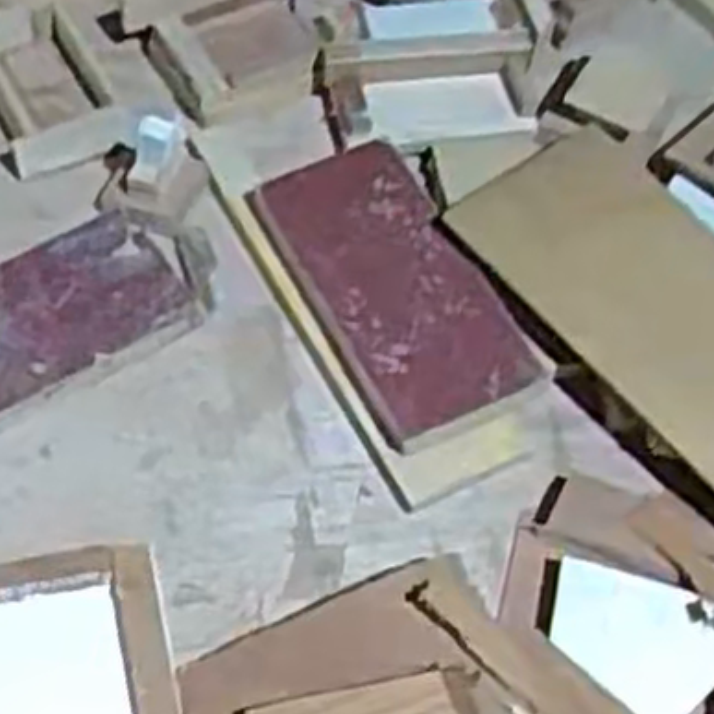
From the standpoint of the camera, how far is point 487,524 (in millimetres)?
708

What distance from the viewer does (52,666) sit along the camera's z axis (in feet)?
2.176

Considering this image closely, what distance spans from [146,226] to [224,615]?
0.249 meters

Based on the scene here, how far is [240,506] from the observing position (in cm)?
70.7

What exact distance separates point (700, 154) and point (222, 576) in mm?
405

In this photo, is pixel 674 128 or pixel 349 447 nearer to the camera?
pixel 349 447

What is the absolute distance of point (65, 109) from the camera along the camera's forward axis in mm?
856

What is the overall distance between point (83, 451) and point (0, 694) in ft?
0.451

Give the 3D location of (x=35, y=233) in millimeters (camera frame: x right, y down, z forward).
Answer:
(-199, -76, 803)

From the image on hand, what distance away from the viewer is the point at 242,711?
0.622 m

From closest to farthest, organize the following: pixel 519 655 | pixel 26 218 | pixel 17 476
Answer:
1. pixel 519 655
2. pixel 17 476
3. pixel 26 218

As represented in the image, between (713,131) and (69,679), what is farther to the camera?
(713,131)

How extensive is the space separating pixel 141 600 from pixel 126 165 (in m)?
0.291

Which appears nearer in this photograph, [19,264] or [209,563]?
[209,563]

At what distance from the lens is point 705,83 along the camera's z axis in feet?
2.880

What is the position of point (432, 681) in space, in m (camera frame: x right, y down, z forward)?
(0.036, 0.155, 0.619)

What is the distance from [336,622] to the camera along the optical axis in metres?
0.653

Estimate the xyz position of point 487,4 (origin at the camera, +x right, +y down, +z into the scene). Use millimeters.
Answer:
(88, -237, 900)

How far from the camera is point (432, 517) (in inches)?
27.90

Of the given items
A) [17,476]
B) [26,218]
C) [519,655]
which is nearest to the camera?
[519,655]

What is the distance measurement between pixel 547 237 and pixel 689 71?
0.190 metres

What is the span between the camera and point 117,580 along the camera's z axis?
0.654 meters

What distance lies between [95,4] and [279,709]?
53.3 cm
